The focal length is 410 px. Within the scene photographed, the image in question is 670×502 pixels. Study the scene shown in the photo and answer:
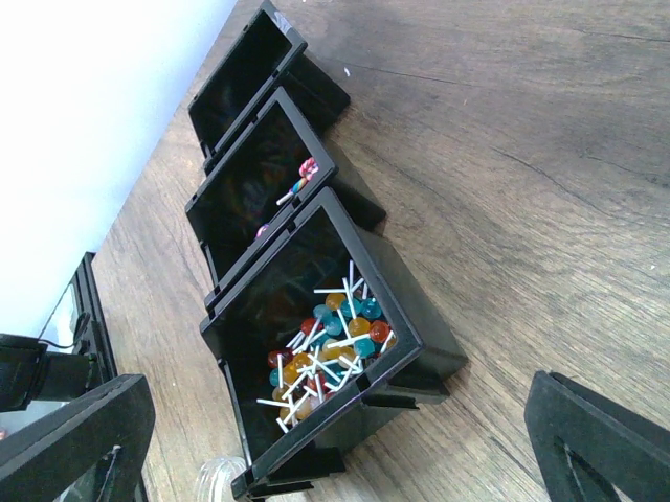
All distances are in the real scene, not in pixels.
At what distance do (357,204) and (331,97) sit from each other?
0.14 meters

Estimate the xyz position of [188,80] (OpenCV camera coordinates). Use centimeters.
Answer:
(-26.1, -31.0, 73.5)

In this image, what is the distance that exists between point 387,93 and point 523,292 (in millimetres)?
214

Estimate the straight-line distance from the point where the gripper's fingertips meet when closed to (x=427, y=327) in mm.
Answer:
129

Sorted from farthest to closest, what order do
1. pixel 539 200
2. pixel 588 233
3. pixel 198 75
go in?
pixel 198 75 → pixel 539 200 → pixel 588 233

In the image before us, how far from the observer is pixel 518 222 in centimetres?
24.5

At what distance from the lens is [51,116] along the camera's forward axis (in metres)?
0.66

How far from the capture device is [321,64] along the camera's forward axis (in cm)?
44.1

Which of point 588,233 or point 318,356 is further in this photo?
point 318,356

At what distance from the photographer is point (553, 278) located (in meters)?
0.22

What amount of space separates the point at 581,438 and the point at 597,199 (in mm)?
186

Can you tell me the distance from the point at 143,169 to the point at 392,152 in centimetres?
54.3

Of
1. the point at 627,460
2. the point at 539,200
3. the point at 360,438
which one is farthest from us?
the point at 360,438

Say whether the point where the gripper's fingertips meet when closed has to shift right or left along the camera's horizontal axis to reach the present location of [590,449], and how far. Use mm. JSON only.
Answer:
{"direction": "right", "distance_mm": 44}

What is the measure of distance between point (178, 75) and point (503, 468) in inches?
29.81

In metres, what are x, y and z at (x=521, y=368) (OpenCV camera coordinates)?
(0.102, 0.063, 0.218)

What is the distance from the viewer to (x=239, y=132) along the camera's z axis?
0.36m

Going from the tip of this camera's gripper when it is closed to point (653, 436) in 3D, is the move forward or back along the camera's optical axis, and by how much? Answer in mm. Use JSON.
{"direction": "back", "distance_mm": 33}

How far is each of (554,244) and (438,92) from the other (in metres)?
0.16

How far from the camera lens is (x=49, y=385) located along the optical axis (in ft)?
1.68

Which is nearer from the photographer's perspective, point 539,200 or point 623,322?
point 623,322

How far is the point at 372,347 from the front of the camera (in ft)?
0.90

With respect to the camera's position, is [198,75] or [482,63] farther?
[198,75]

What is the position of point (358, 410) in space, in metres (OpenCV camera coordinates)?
(0.014, 0.086, 0.220)

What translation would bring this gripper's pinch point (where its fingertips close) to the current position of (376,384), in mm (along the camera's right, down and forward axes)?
(18, 25, 88)

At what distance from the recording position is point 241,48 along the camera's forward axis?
0.41 m

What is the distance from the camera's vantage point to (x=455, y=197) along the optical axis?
0.28 metres
